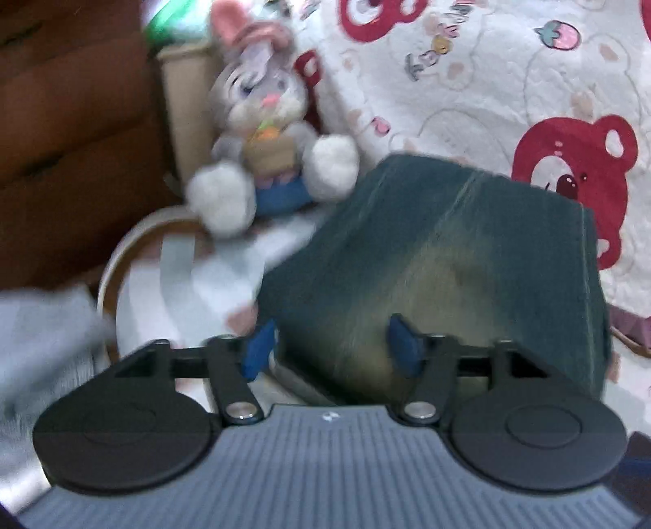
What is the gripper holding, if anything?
It doesn't seem to be holding anything, though folded dark denim is just in front of its fingers.

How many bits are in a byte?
Eight bits

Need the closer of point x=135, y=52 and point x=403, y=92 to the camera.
point x=135, y=52

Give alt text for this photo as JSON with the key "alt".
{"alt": "An open gripper with blue fingertips facing folded dark denim, with a plush rabbit and a bear-print cover behind"}

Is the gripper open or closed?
It is open

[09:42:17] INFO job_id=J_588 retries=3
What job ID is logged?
J_588

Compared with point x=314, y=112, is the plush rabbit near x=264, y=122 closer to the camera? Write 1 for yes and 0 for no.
1

